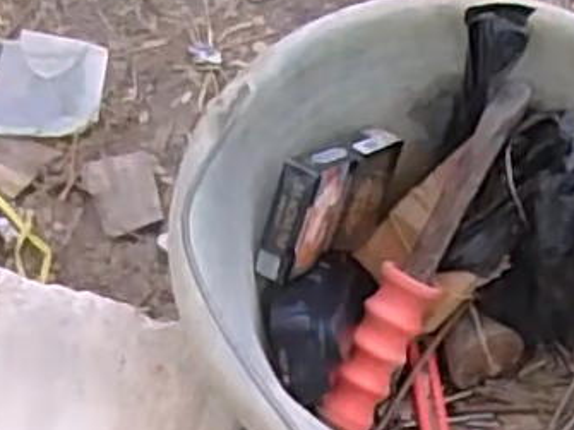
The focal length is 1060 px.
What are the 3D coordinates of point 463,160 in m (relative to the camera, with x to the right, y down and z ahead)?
(0.090, -0.028, 0.540)

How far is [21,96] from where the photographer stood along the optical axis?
2.207ft

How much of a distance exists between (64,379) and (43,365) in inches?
0.47

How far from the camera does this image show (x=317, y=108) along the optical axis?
0.526 metres

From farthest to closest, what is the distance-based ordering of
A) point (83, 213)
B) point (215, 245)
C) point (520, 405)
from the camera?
point (83, 213) → point (520, 405) → point (215, 245)

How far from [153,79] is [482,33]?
10.35 inches

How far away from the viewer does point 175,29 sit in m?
0.709

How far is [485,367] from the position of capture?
559 millimetres

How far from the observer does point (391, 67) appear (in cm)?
53.1

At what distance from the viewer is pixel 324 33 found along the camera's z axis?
0.504 meters

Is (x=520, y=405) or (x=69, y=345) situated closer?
(x=69, y=345)

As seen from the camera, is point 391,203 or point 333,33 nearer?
point 333,33

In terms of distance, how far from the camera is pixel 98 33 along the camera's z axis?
2.307 ft

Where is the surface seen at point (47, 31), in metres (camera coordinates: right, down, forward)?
(-0.159, -0.121, 0.705)

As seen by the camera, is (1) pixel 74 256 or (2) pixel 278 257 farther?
(1) pixel 74 256

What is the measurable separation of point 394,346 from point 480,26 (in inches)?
6.51

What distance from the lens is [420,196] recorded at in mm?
571

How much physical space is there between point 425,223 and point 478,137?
5.1 centimetres

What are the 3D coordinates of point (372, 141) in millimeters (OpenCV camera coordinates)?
(44, -38, 541)

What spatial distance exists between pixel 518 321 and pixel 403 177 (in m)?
0.099

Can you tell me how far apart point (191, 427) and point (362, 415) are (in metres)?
0.108

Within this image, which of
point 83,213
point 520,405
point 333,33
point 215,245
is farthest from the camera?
point 83,213

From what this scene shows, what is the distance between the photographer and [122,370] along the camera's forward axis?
488 millimetres
